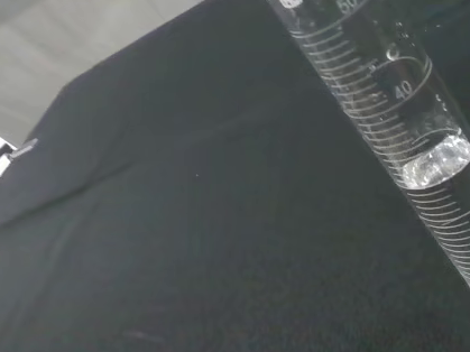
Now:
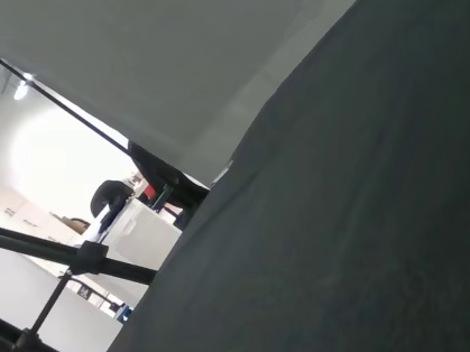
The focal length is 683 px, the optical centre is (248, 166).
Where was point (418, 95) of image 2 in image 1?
[297, 205]
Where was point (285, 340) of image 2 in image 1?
out of view
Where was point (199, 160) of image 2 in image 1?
out of view
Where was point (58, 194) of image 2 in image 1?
out of view
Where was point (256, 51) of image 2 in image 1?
out of view
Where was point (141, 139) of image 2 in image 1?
out of view
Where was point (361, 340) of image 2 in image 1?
out of view
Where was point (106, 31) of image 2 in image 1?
out of view
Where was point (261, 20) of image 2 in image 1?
out of view
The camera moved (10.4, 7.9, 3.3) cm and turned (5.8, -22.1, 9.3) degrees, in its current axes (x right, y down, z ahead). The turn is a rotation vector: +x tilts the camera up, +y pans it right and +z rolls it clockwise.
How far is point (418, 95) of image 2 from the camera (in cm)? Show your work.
Match in image 1: (297, 205)
Lens distortion: small
Without the rotation = (297, 205) rotated by (-5.8, 22.1, -9.3) degrees = (598, 251)
Shift in x = 598 - 418 = 180 px
Pixels from centre = 598 - 248 = 350 px
Depth = (focal length × move right - pixels from centre × move ahead) / shift = (683 × 10.4 - 350 × 3.3) / 180 = (7103.2 - 1155) / 180 = 5948.2 / 180 = 33.0 cm
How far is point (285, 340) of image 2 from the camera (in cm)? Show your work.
Match in image 1: out of view, so can't triangulate
Depth by eye ≈ 26.7 cm
